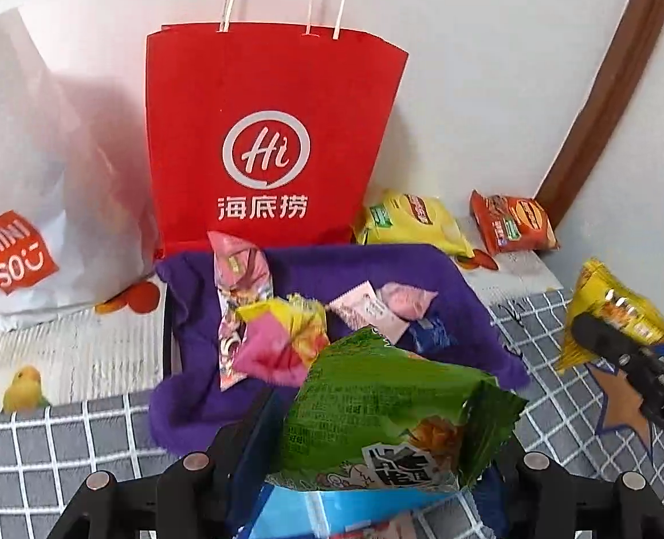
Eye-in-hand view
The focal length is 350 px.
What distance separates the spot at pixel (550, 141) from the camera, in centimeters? Around 54.3 cm.
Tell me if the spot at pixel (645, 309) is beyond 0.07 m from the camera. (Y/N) Y.
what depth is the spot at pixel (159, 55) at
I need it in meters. Around 0.222 m.
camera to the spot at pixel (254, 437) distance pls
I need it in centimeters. Around 8.4 cm.
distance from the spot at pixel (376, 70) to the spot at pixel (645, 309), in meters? Around 0.279 m.
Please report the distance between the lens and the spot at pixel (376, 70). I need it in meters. Around 0.280 m.
